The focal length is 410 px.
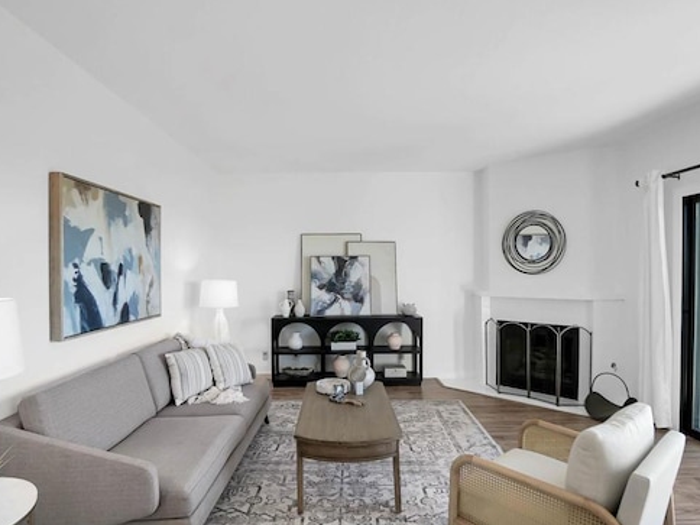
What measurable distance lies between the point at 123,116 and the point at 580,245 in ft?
14.6

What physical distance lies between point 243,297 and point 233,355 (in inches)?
71.6

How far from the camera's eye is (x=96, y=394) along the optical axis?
2236 millimetres

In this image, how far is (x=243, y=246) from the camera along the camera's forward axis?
5.15 m

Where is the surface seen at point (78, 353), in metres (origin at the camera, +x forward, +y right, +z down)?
(2.47, -1.67, 0.56)

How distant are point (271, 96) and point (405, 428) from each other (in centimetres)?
290

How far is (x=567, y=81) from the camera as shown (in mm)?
2673

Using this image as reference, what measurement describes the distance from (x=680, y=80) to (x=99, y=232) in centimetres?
394

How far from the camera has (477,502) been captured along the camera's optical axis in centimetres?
183

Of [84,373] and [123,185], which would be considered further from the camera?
[123,185]

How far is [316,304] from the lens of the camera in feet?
16.3

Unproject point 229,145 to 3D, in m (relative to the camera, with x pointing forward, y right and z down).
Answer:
(3.98, -1.18, -1.14)

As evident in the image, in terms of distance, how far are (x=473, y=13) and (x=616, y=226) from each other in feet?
10.5

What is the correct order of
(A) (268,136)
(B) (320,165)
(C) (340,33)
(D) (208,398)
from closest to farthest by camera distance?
(C) (340,33)
(D) (208,398)
(A) (268,136)
(B) (320,165)

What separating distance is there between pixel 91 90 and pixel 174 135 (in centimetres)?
111

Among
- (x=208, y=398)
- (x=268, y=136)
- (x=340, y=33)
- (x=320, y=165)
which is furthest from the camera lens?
(x=320, y=165)

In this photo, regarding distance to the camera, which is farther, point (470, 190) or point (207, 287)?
point (470, 190)

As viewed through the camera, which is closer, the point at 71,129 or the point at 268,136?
the point at 71,129

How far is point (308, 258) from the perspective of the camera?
5.11 metres

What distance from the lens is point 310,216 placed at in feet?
16.9

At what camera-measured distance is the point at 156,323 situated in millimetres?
3509

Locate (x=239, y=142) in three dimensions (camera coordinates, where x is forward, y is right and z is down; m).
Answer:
(3.90, -1.06, -1.15)

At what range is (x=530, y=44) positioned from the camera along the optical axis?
7.30 feet
